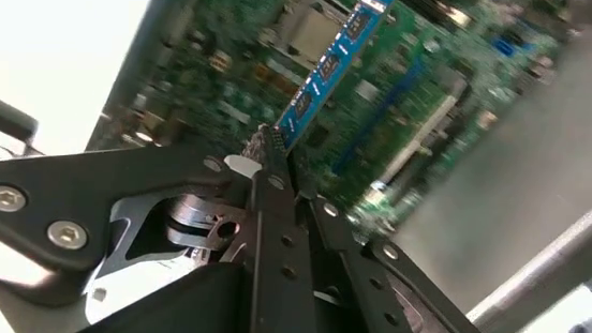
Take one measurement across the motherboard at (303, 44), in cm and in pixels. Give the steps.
Actual span ≈ 26.9 cm
Edge pixels: (180, 5), (508, 109)
Apparent span = √((508 − 180)² + (109 − 5)²) = 344 px
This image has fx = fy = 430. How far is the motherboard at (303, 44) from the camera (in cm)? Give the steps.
Distance from the camera = focal length × actual span / apparent span = 430 × 26.9 / 344 = 33.6 cm
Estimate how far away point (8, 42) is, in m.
0.188
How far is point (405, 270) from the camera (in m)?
0.116
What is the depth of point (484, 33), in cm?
30.9
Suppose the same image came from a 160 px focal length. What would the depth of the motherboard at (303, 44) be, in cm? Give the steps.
Distance from the camera = focal length × actual span / apparent span = 160 × 26.9 / 344 = 12.5 cm
